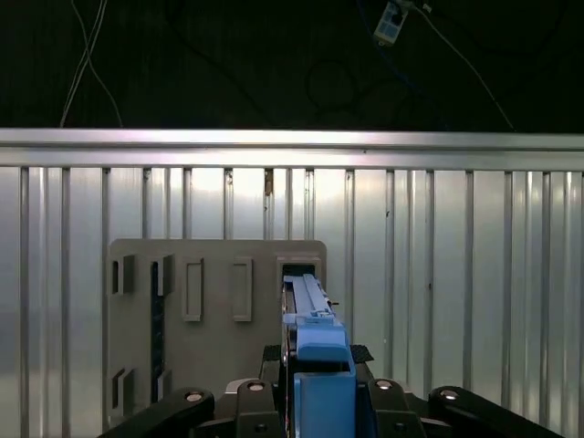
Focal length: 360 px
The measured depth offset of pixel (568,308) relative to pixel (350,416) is 9.6in.
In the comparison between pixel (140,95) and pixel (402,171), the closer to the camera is pixel (402,171).
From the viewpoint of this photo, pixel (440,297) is 14.1in away.
